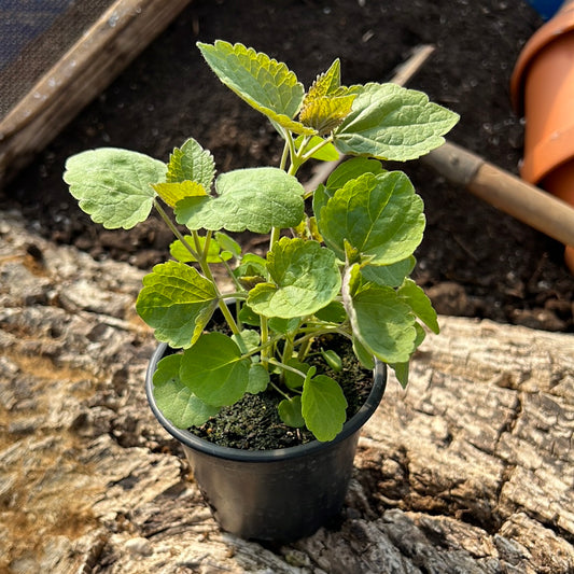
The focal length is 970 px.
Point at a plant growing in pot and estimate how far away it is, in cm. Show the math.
Position in the image: (279, 287)
Edge pixels: (253, 536), (296, 80)
Apparent span = √((296 − 253)² + (536 − 80)²) = 458 px
Real span ≈ 16.7 cm
Depth = focal length × real span ÷ apparent span = 970 × 16.7 ÷ 458 = 35.4 cm
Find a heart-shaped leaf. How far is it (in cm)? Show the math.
Position in the image: (247, 203)
Edge pixels: (176, 213), (304, 192)
Apparent span = √((304 − 176)² + (213 − 192)²) = 130 px
Real span ≈ 4.4 cm
Depth = focal length × real span ÷ apparent span = 970 × 4.4 ÷ 130 = 32.8 cm
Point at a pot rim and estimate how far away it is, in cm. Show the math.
Position in the image: (270, 452)
Edge pixels: (161, 422), (365, 422)
Apparent span = 365 − 161 = 204 px
Real span ≈ 8.0 cm
Depth = focal length × real span ÷ apparent span = 970 × 8.0 ÷ 204 = 38.0 cm
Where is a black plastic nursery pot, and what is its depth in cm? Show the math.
Position in the image: (273, 475)
Edge pixels: (193, 473), (350, 475)
Apparent span = √((350 − 193)² + (475 − 473)²) = 157 px
Real span ≈ 6.7 cm
Depth = focal length × real span ÷ apparent span = 970 × 6.7 ÷ 157 = 41.4 cm
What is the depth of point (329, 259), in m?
0.33
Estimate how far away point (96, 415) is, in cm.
47.7
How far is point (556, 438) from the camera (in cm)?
46.3
